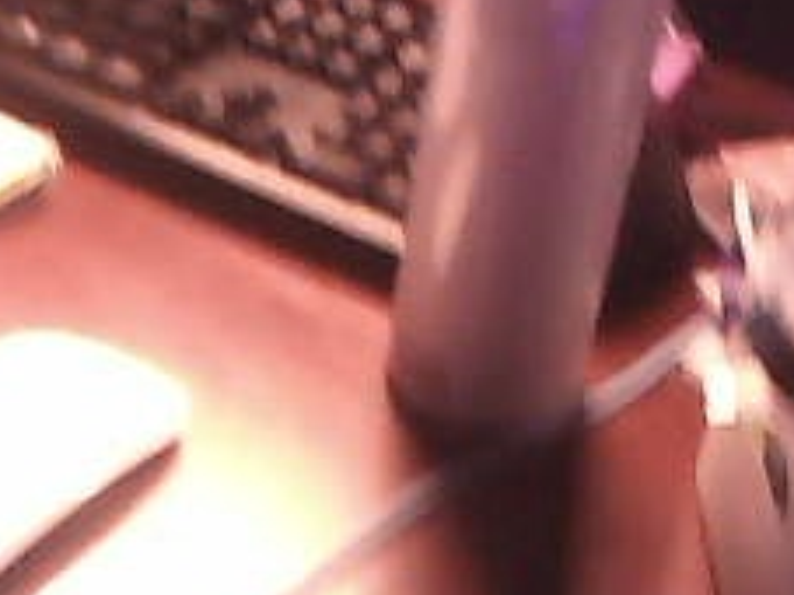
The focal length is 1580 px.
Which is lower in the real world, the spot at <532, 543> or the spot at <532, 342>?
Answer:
The one that's lower is the spot at <532, 543>.
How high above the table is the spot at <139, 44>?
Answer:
The spot at <139, 44> is 0.025 m above the table.
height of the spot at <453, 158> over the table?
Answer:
Relative to the table, the height of the spot at <453, 158> is 0.090 m.
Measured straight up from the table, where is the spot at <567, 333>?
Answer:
Relative to the table, the height of the spot at <567, 333> is 0.034 m.
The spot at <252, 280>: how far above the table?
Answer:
Relative to the table, the height of the spot at <252, 280> is 0.000 m.
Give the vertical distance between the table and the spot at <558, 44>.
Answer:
Measured up from the table, the spot at <558, 44> is at 0.135 m.
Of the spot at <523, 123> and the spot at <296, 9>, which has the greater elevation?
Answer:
The one that's higher is the spot at <523, 123>.
